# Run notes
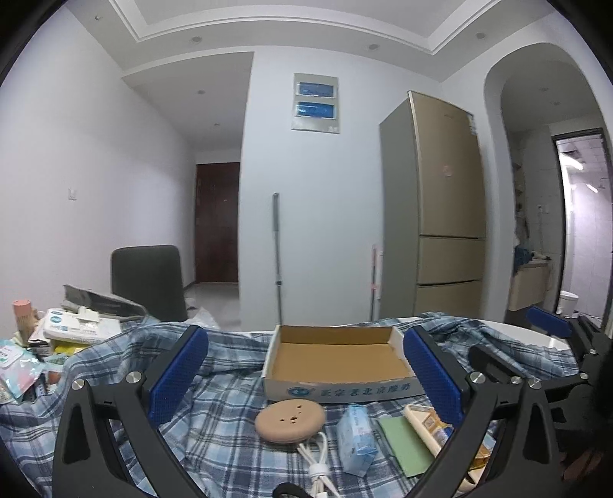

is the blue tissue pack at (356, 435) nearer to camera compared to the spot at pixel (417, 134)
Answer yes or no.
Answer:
Yes.
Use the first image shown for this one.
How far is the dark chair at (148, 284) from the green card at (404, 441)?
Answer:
About 1039 millimeters.
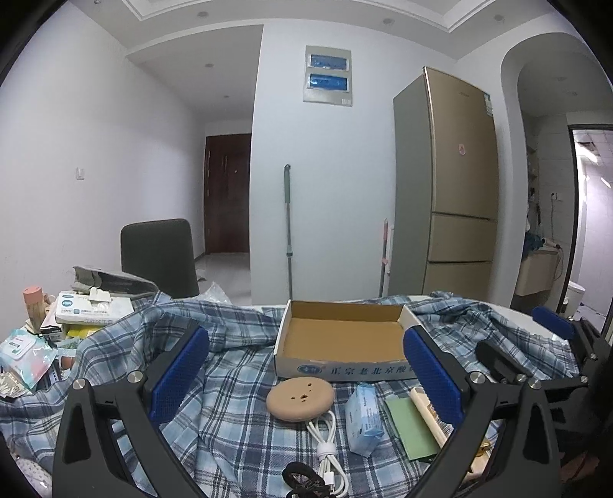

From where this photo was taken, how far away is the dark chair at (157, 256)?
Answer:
About 876 millimeters.
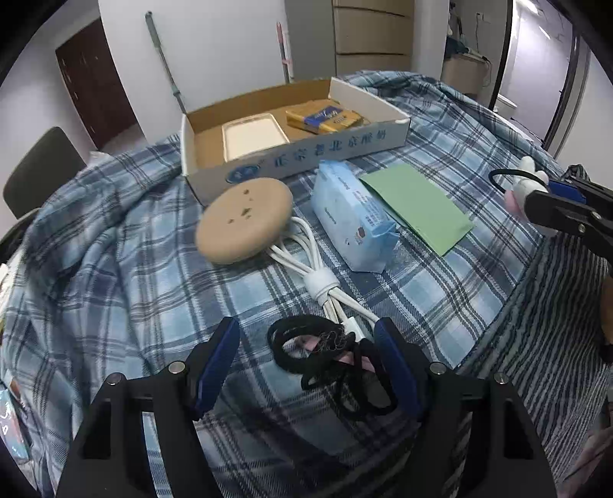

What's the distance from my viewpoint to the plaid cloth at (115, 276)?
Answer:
About 157 millimeters.
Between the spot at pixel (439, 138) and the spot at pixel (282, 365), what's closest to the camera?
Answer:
The spot at pixel (282, 365).
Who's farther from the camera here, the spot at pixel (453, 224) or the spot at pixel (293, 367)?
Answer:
The spot at pixel (453, 224).
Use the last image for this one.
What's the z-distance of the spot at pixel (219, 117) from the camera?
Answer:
About 281 millimeters.
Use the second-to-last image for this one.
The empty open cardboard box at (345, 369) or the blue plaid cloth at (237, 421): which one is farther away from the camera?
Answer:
The empty open cardboard box.
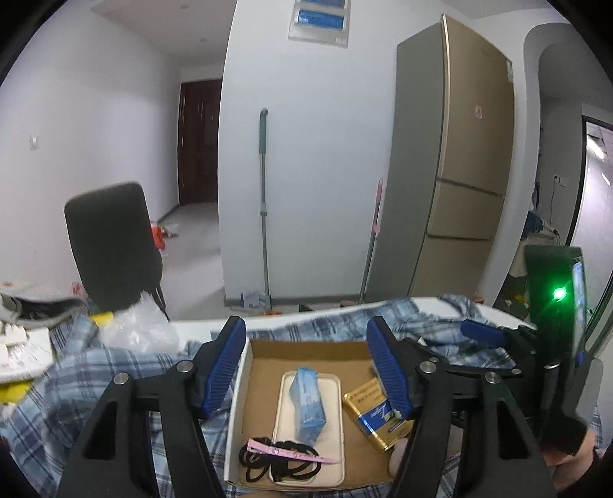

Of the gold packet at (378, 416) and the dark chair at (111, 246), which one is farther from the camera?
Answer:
The dark chair.
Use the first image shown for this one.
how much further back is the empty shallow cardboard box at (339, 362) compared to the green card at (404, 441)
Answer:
About 198 millimeters.
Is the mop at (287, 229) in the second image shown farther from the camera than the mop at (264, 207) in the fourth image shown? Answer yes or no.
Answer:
Yes.
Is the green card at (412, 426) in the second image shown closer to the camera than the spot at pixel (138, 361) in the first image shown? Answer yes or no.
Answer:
Yes.
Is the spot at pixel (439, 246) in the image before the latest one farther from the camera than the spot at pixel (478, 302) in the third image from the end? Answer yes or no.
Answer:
No.
